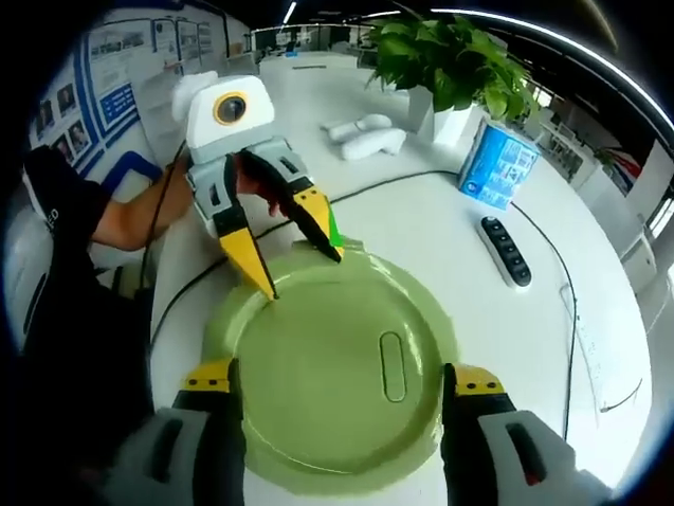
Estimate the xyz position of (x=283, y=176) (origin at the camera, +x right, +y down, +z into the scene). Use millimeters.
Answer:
(-42, -59, 162)

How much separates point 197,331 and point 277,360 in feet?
0.444

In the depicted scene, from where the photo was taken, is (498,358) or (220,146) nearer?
(220,146)

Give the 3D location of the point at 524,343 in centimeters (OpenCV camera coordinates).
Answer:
(22.6, 10.9, 18.4)

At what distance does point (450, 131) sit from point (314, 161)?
325 mm

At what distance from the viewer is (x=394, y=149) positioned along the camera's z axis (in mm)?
369

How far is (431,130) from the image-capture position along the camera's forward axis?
420 millimetres

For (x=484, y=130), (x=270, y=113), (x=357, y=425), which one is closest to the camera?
(x=357, y=425)

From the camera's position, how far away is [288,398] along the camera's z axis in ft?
0.336

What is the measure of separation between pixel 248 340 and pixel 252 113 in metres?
0.162

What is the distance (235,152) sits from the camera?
16.6 centimetres

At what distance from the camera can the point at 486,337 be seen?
0.193m

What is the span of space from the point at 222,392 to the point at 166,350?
0.175 m

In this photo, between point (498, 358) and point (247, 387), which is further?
point (498, 358)

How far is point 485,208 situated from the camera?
1.039ft

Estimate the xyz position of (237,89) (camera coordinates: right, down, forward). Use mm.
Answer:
(-73, -118, 117)

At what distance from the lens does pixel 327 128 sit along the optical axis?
43.4 centimetres

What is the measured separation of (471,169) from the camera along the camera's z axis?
29.6cm

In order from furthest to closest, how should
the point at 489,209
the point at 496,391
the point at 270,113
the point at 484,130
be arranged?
the point at 489,209 > the point at 484,130 > the point at 270,113 > the point at 496,391

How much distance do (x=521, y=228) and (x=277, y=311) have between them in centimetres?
40.7

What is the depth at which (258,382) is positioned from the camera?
10.5 centimetres

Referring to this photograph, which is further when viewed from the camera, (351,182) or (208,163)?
(351,182)

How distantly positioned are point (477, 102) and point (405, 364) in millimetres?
435
